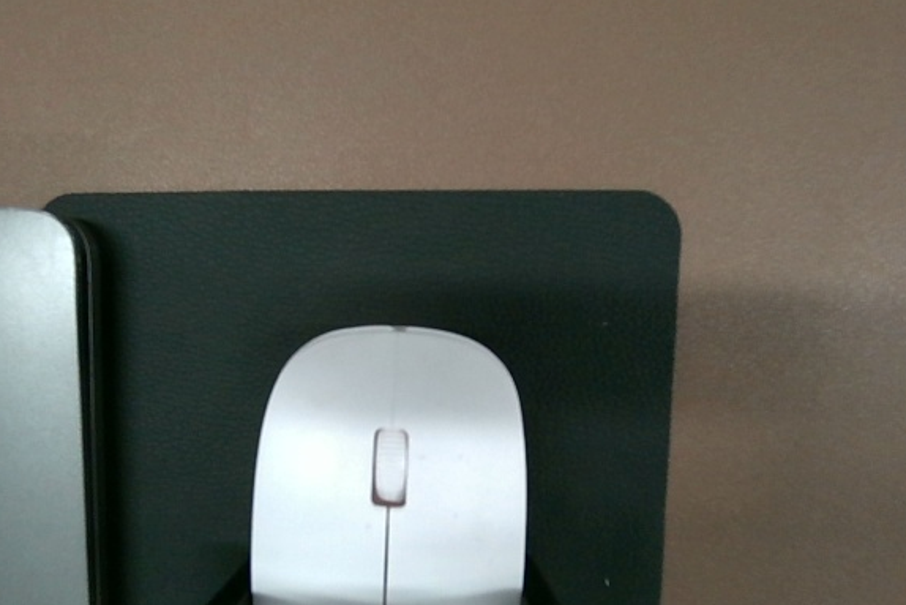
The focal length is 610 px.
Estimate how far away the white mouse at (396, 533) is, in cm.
11.9
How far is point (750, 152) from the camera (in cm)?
15.4
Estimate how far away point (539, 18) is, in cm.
15.2
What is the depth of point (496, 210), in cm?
15.6
